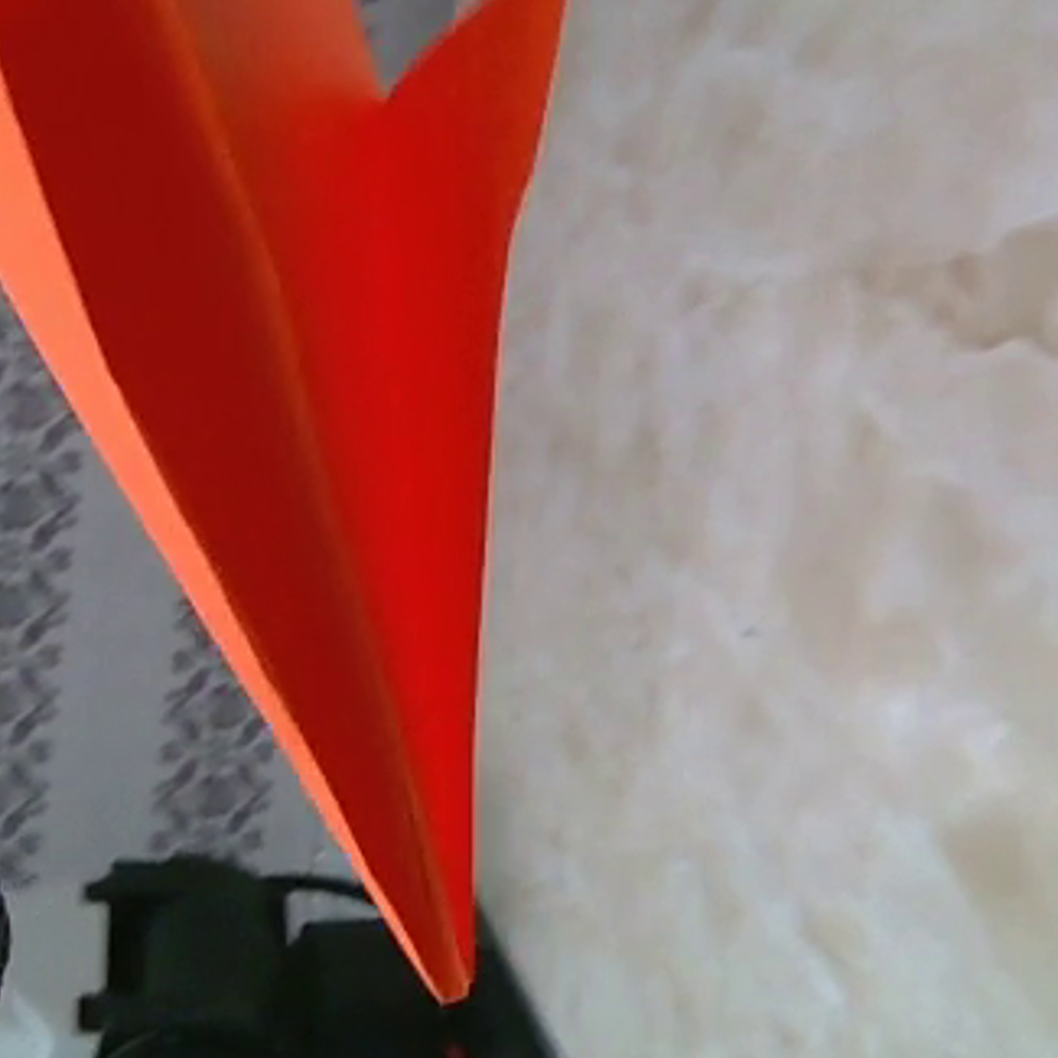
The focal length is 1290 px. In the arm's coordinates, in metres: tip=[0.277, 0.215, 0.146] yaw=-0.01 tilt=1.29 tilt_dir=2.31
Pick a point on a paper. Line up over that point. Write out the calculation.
Paper: pixel (190, 222)
Going straight down, the gripper lands: right of the image
Error right in the image ≈ -0.003 m
Error up in the image ≈ 0.048 m
Image right, in the arm's axes = (cos(yaw), sin(yaw)) = (cos(-0.01), sin(-0.01)) = (1.000, -0.010)
Image up, in the arm's axes = (-sin(yaw), cos(yaw)) = (0.010, 1.000)
Move = error right × image right + error up × image up = -0.003 × (1.000, -0.010) + 0.048 × (0.010, 1.000) = (-0.003, 0.048) m
New position = tip + move = (0.277, 0.215) + (-0.003, 0.048) = (0.274, 0.263) m
Length of the move = √((-0.003)² + 0.048²) = 0.048 m
Lined up to begin with (within 0.02 m)? 0.048 ≥ 0.02, so no
